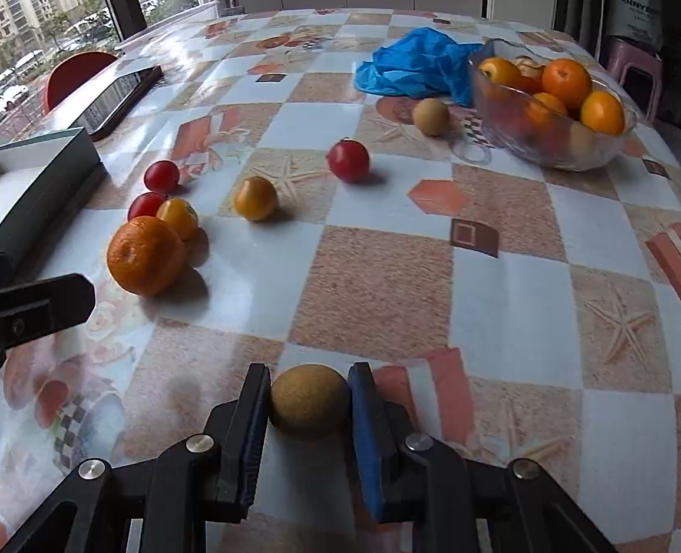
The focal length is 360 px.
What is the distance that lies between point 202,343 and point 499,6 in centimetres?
153.3

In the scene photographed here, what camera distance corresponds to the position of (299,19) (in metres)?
0.45

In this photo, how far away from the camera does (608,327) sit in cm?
13.7

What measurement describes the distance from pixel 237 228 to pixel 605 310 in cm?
19.3

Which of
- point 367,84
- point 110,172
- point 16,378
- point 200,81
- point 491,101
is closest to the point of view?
point 16,378

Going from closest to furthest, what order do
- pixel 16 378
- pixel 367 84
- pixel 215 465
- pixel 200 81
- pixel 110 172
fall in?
1. pixel 215 465
2. pixel 16 378
3. pixel 110 172
4. pixel 367 84
5. pixel 200 81

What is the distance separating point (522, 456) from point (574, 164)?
0.17 m

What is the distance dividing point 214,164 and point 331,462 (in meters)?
0.19

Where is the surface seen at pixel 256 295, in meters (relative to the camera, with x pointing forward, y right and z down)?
(0.157, -0.037, 0.008)

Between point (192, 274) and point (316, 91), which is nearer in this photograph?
point (192, 274)

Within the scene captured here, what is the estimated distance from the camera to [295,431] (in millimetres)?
103

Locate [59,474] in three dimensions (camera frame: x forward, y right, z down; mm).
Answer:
(105, -121, 88)

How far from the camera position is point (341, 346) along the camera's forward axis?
0.463ft

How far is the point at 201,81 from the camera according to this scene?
321mm

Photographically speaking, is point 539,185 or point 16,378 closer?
point 16,378

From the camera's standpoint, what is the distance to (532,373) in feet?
0.42

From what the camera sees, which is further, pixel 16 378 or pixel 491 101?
pixel 491 101

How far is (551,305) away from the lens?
0.482ft

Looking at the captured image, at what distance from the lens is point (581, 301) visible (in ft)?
0.48

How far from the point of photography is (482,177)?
0.20m

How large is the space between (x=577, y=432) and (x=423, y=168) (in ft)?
0.53

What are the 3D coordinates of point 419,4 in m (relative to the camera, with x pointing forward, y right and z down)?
(1.168, 0.358, -1.125)

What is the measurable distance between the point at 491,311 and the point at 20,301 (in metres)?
0.18
